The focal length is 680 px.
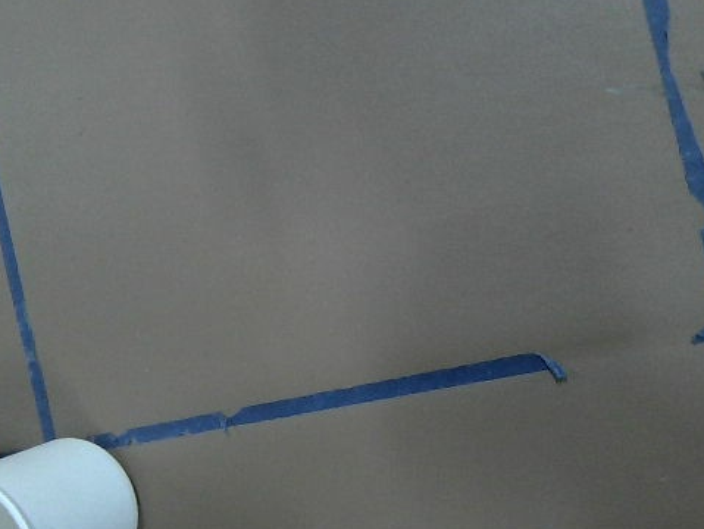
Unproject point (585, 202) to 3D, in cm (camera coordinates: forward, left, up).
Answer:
(32.0, -11.1, 3.0)

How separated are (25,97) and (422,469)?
32.8cm

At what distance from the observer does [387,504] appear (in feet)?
1.168

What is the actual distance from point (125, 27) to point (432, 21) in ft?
0.605

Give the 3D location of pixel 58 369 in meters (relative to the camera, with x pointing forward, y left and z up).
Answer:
(0.425, 0.182, -0.065)

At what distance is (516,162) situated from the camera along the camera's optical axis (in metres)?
0.330

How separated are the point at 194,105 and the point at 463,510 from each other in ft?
0.865

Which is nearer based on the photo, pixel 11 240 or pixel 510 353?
pixel 510 353

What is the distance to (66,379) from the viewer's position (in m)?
0.423

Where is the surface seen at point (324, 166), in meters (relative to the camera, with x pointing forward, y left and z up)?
(0.363, 0.015, 0.052)

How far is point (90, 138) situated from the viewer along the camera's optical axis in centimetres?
41.2

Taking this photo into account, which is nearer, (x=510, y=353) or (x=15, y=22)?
(x=510, y=353)

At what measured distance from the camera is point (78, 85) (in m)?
0.414

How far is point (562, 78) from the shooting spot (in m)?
0.322

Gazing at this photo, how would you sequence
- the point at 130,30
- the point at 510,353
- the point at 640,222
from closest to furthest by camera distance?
the point at 640,222 < the point at 510,353 < the point at 130,30

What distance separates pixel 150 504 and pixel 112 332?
0.342 feet

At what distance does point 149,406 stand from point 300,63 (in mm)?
216

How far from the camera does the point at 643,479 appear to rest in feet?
1.032

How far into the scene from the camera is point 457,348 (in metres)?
0.342

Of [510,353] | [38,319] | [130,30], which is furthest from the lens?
[38,319]

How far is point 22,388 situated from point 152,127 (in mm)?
187

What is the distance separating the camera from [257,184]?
376mm

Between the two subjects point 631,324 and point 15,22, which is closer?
point 631,324
